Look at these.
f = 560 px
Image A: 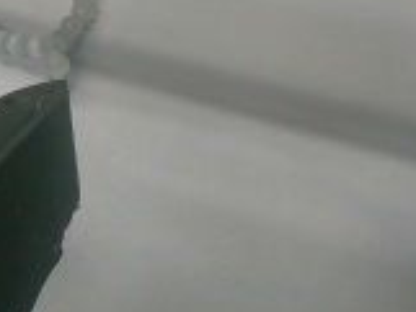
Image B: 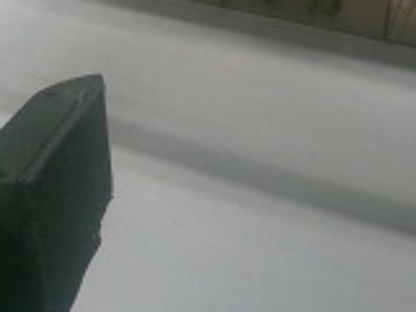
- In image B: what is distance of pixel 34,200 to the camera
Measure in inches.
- ~2.9in
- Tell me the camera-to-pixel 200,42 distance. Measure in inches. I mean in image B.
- ~9.4in
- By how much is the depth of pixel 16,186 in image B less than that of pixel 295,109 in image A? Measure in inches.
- 2.7in
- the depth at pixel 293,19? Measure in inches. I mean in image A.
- ~5.9in
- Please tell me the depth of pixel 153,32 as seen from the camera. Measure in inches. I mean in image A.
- ~6.0in
